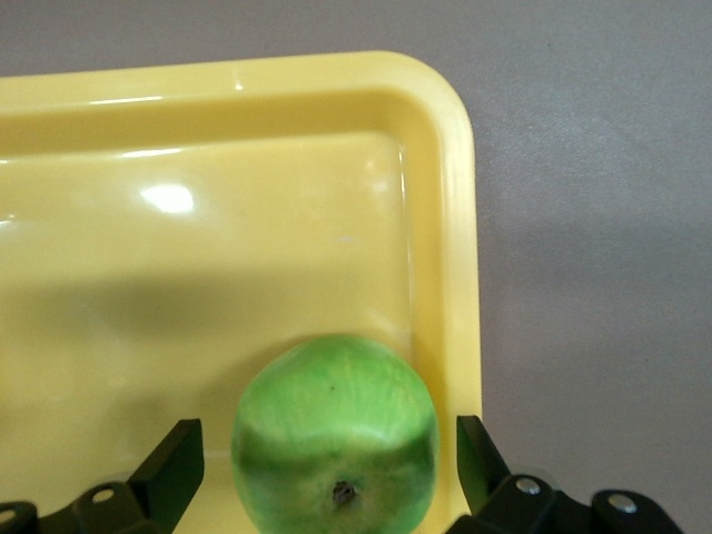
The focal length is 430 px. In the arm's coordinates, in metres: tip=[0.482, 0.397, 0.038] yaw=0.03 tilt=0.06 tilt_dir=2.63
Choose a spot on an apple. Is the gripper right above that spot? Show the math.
Apple: at (335, 428)
Spot straight below the gripper: (330, 425)
Offset right in the picture ≈ 0.004 m
Offset up in the picture ≈ 0.012 m
Picture right, in the arm's axes = (cos(yaw), sin(yaw)) = (cos(0.03), sin(0.03)) = (1.000, 0.030)
Picture up, in the arm's axes = (-sin(yaw), cos(yaw)) = (-0.030, 1.000)
Move = offset right · picture right + offset up · picture up = 0.004 · (1.000, 0.030) + 0.012 · (-0.030, 1.000) = (0.004, 0.012) m
Target = tip + move = (0.482, 0.397) + (0.004, 0.012) = (0.486, 0.409) m
Distance to move = √(0.004² + 0.012²) = 0.013 m
Lined up (within 0.02 m)? 0.013 < 0.02, so yes
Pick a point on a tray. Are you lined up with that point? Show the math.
Tray: at (208, 216)
Spot straight below the gripper: (330, 425)
Offset right in the picture ≈ -0.058 m
Offset up in the picture ≈ 0.081 m
Picture right, in the arm's axes = (cos(yaw), sin(yaw)) = (cos(0.03), sin(0.03)) = (1.000, 0.030)
Picture up, in the arm's axes = (-sin(yaw), cos(yaw)) = (-0.030, 1.000)
Move = offset right · picture right + offset up · picture up = -0.058 · (1.000, 0.030) + 0.081 · (-0.030, 1.000) = (-0.060, 0.079) m
Target = tip + move = (0.482, 0.397) + (-0.060, 0.079) = (0.422, 0.476) m
Distance to move = √((-0.060)² + 0.079²) = 0.099 m
Lined up (within 0.02 m)? 0.099 ≥ 0.02, so no
